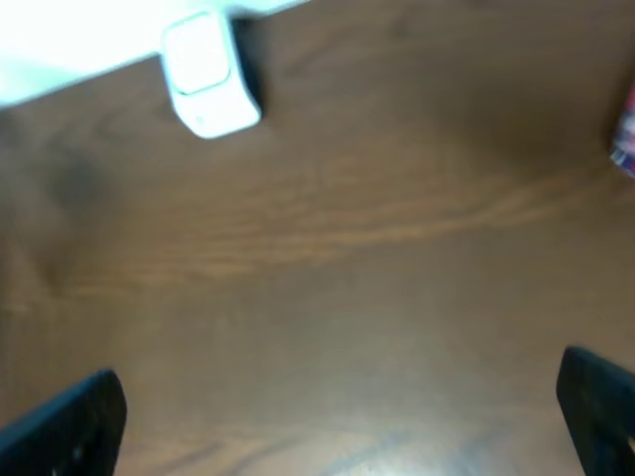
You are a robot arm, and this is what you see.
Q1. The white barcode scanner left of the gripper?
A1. Yes

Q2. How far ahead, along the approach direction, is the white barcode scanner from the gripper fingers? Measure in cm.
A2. 43.0

